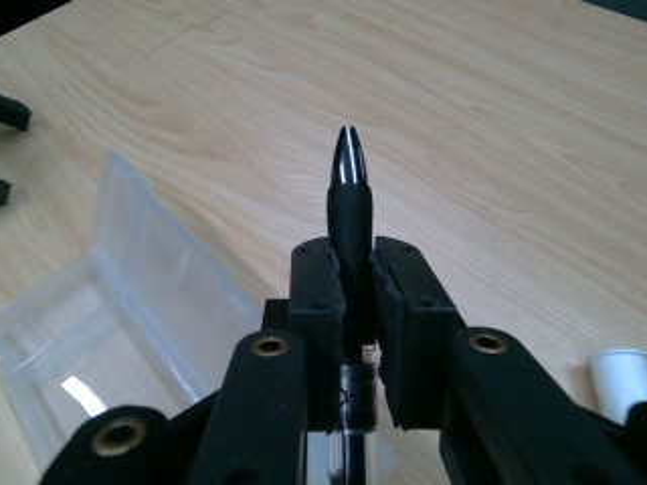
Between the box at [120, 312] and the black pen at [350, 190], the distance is 21.4cm.
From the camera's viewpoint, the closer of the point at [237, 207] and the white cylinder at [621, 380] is the white cylinder at [621, 380].
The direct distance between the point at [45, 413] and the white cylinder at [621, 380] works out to 29.1cm.
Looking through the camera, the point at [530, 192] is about 29.4cm away.
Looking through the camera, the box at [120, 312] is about 26.4cm away.
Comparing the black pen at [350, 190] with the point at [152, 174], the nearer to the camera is the black pen at [350, 190].
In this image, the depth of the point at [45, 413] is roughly 23.4cm.
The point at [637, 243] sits 26.9cm from the camera.
